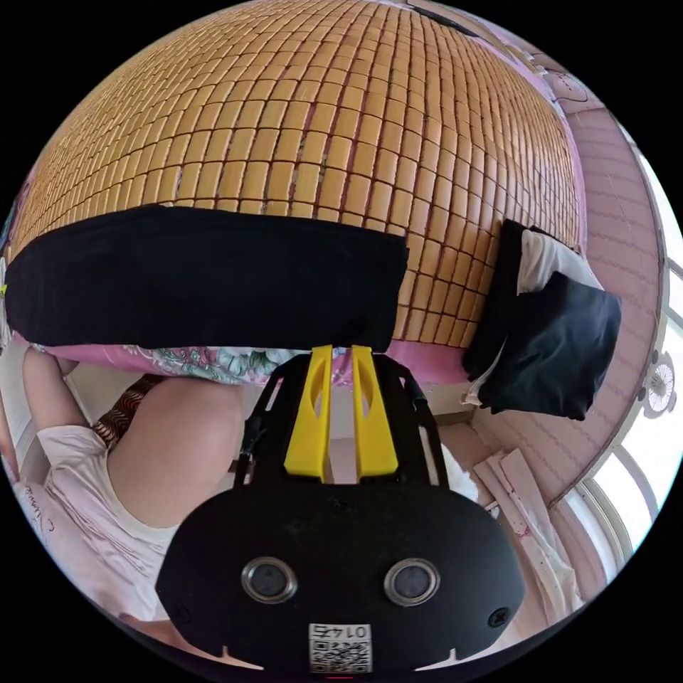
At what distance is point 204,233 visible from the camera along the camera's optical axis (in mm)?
153

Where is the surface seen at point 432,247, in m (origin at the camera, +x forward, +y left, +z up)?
(0.208, -0.112, 0.121)

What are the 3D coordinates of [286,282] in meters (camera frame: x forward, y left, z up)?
(0.188, 0.052, 0.065)

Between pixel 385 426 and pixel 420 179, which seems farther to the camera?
pixel 420 179

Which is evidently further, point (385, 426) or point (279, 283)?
point (279, 283)

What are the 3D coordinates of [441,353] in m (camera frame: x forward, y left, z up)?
(0.279, -0.155, -0.007)

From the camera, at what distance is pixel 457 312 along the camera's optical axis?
251mm

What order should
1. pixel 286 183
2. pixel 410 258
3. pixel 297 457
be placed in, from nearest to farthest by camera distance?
pixel 297 457 → pixel 286 183 → pixel 410 258

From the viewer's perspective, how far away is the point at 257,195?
155 mm

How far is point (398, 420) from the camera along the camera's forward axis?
0.074 m

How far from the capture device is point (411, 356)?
0.272 meters

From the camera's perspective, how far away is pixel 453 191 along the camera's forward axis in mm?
179

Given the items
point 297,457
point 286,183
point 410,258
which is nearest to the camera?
point 297,457

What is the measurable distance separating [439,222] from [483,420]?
5.029 feet

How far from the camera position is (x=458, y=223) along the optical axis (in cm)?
19.6

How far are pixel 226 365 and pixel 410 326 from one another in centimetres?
24.2

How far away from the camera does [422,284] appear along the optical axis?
226 mm

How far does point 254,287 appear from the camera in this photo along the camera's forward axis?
0.183m

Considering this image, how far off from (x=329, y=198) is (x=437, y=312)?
192 mm

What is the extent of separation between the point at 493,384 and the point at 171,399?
1.482 ft

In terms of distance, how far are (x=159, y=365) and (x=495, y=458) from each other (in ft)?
5.213

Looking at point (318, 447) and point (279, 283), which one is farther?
point (279, 283)

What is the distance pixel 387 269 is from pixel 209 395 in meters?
0.285
